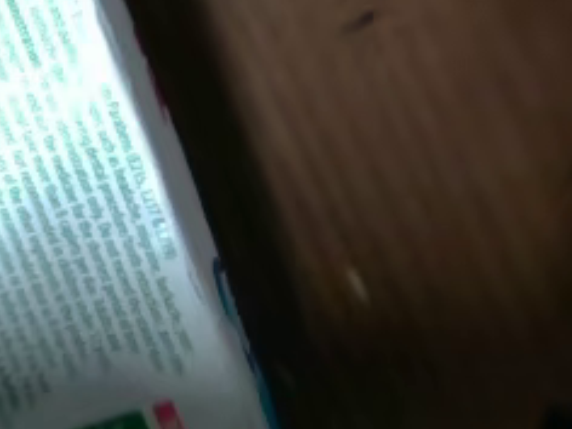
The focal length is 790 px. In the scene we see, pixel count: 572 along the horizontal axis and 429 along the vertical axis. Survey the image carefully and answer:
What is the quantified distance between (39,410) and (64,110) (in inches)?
1.53

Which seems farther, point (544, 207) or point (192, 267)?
point (544, 207)

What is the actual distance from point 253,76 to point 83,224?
0.035 metres

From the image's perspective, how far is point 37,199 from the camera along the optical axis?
0.094 metres

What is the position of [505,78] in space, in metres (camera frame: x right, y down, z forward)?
(0.030, -0.019, 0.120)

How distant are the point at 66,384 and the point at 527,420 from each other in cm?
7.3

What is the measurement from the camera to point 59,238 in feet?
0.314

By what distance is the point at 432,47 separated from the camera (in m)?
0.118

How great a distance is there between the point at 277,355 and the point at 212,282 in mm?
27

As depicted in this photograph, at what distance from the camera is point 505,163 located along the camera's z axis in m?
0.122

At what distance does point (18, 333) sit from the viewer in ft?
0.316

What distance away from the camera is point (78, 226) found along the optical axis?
96 millimetres

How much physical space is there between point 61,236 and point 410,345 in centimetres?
5.8

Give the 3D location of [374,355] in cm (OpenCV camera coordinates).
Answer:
(1.3, 2.2, 12.6)

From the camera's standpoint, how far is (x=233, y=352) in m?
0.101

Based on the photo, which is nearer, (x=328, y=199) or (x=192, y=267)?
(x=192, y=267)

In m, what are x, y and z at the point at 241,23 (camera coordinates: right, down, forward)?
(-0.007, -0.028, 0.114)

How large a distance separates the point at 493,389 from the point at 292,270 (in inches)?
1.43

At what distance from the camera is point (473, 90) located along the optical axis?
4.71 inches

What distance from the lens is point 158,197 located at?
0.096 metres

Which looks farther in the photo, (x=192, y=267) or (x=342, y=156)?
(x=342, y=156)
